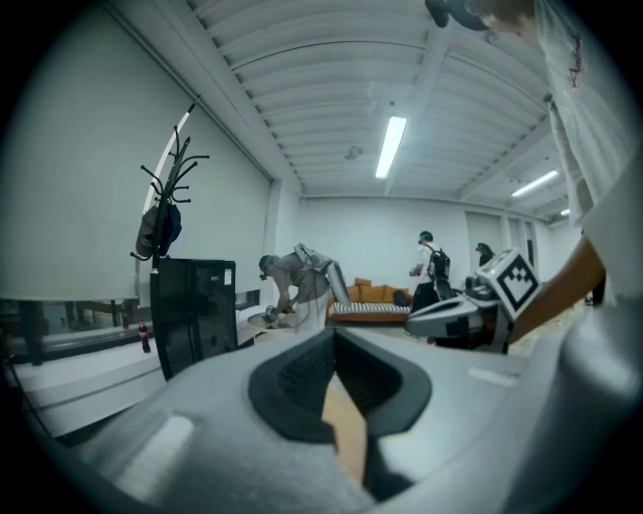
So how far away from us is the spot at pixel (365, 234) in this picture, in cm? 318.9 centimetres
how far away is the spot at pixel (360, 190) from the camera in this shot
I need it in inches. 125.6 inches
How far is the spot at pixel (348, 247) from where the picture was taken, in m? 3.211 metres
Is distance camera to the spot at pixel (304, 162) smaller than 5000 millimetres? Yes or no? yes
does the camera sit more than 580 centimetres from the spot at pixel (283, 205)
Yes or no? no
